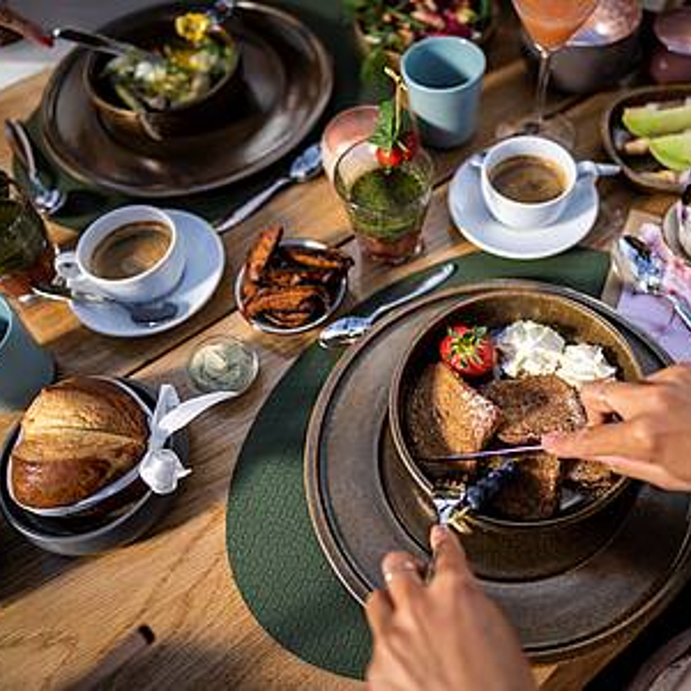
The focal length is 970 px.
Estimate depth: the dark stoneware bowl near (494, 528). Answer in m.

0.599m

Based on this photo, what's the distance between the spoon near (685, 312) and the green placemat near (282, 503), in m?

0.330m

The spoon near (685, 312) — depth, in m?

0.735m

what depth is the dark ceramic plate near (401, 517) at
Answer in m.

0.635m

